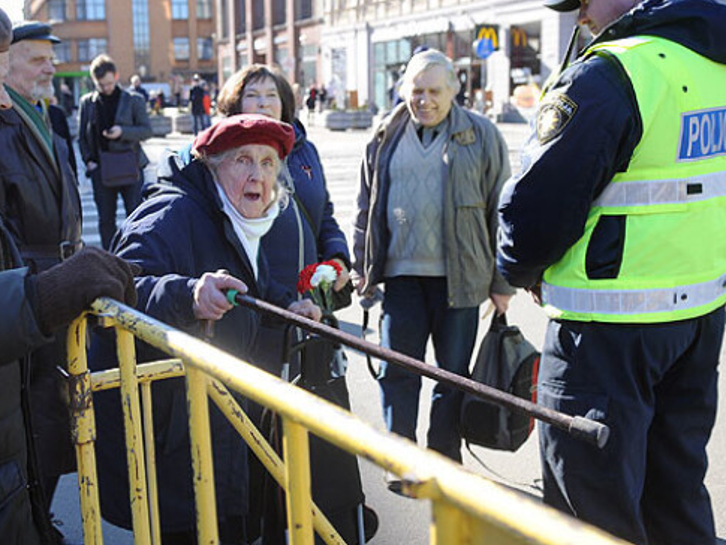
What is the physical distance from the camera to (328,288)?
3029 mm

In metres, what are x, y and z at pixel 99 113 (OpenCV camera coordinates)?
(-2.50, -1.51, 7.93)

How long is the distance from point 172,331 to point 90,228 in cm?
971

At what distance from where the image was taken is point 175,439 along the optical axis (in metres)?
2.51

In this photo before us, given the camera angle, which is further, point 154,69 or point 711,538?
point 154,69

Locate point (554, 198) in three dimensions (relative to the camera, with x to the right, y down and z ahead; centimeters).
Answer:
(53, -20, 233)

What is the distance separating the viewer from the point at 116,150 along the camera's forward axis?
26.3 ft

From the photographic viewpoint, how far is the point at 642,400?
2416 millimetres

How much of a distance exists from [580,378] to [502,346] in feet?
3.85

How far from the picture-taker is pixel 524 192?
7.87ft

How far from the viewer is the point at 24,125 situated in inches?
142

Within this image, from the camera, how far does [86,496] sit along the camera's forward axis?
2.08 meters

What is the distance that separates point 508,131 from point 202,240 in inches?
1004

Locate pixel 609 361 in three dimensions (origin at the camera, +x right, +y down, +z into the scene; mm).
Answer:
(693, 249, 2384)

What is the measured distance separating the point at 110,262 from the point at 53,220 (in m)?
2.07

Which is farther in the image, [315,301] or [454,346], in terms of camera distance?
[454,346]

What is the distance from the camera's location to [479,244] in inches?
152

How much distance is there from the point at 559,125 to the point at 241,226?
1096 millimetres

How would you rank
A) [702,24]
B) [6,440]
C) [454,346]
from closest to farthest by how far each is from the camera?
1. [6,440]
2. [702,24]
3. [454,346]

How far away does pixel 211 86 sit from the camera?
7232 centimetres

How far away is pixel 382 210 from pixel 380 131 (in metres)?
0.40

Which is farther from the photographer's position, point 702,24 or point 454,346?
point 454,346

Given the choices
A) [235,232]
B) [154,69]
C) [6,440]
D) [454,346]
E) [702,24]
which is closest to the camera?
[6,440]
